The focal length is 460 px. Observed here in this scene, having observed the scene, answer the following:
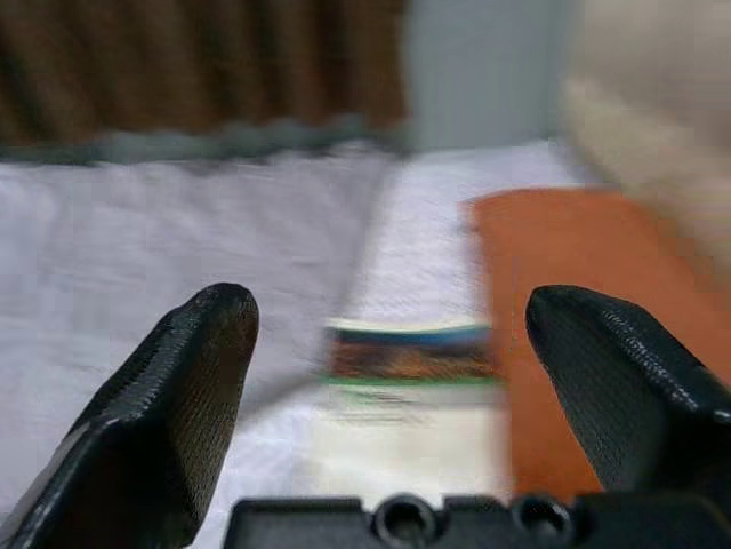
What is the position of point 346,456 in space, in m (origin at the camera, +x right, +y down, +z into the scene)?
(-0.018, 0.172, 0.422)

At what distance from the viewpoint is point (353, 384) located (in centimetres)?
49.3

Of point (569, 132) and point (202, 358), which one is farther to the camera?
point (569, 132)

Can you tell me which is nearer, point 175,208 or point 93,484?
point 93,484

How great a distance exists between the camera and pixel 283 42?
0.938 metres

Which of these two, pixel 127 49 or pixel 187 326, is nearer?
pixel 187 326

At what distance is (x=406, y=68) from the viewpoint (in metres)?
0.990

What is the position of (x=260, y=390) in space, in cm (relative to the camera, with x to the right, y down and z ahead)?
(-11.1, 12.9, 48.9)

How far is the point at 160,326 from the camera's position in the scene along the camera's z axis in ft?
0.251

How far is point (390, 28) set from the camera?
3.018 ft

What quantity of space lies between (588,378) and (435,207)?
77.9 centimetres

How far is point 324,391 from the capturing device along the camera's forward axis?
48.8 cm

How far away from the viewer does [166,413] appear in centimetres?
6.0

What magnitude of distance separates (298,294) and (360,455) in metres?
0.270

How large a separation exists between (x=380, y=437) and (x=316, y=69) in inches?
31.33

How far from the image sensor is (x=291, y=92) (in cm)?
99.2

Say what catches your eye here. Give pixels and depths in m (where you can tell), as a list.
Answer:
- booklet (407, 353): 0.522 m
- pillow (559, 276)

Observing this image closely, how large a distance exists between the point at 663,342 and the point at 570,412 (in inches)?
0.91
